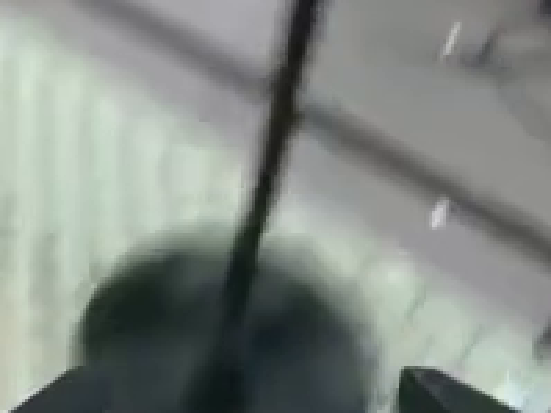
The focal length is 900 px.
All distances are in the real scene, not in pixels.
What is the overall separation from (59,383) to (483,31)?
2094mm

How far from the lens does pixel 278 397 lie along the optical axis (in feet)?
0.66

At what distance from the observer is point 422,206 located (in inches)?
65.21

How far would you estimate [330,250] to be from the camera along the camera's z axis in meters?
0.24

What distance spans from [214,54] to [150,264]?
1681mm

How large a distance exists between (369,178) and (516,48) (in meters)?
0.60

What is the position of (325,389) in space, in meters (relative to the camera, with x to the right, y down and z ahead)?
(0.011, 0.042, 0.205)

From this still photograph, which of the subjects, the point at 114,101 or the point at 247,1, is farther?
the point at 247,1

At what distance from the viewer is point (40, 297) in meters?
0.20

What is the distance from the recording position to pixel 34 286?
20.3 centimetres

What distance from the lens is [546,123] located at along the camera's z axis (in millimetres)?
1893

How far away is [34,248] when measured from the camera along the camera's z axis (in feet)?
0.69

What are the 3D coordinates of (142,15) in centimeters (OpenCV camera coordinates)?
(-29.0, -40.9, 192.5)

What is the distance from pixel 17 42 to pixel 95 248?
8.8cm

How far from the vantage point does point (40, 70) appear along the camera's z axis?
0.859 ft

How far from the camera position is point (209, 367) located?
19.9 cm

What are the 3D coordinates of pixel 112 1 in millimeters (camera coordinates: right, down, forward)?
(-359, -444, 1941)

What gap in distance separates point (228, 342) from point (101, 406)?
103 mm

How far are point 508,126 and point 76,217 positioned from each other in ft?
5.66
